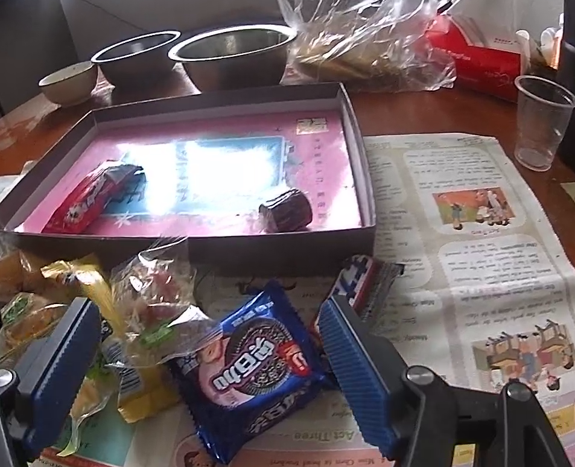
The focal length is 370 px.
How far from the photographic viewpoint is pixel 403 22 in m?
0.322

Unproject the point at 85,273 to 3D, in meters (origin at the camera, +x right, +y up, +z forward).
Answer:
(-0.117, -0.026, 0.195)

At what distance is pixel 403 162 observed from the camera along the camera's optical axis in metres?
0.317

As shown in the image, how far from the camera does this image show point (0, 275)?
0.213m

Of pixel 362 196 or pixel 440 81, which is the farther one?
pixel 440 81

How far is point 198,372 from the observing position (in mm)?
163

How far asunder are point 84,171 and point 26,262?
150 mm

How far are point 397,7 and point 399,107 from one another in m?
0.121

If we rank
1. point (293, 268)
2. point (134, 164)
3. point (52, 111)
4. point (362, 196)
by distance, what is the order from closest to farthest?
point (293, 268)
point (362, 196)
point (134, 164)
point (52, 111)

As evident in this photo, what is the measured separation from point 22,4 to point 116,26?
0.418 metres

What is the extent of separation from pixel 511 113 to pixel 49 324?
1.657ft

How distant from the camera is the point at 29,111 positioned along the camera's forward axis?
567 mm

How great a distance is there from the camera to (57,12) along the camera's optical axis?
102.2 cm

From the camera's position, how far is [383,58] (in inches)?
15.87

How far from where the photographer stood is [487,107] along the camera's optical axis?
395mm

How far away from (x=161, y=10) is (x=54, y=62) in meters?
0.458

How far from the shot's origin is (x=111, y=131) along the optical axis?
0.396 meters

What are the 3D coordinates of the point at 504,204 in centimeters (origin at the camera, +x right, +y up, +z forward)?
(17.8, 1.9, 26.4)

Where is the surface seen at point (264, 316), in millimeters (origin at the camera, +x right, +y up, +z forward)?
(-11, -42, 185)

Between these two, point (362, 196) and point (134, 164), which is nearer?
point (362, 196)

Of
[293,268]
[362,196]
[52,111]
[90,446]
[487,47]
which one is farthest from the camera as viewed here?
[52,111]

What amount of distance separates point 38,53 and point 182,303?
1292 mm

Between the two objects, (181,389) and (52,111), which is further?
(52,111)
